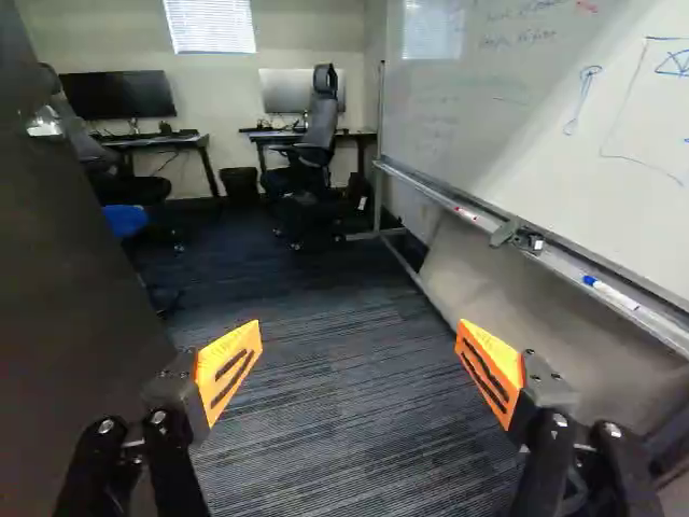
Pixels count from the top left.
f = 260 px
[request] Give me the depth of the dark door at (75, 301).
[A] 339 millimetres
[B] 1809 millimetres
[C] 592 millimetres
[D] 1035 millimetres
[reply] [C] 592 millimetres
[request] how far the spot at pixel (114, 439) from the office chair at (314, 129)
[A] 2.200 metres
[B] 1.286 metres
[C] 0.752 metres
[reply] [A] 2.200 metres
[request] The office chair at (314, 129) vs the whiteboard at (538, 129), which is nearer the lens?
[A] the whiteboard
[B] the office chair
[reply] [A] the whiteboard
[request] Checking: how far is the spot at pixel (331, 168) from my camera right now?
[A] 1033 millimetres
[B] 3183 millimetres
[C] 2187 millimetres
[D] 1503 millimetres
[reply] [B] 3183 millimetres
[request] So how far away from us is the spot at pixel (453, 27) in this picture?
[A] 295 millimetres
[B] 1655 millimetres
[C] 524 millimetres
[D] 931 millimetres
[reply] [D] 931 millimetres
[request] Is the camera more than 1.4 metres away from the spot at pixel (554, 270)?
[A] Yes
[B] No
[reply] [B] No
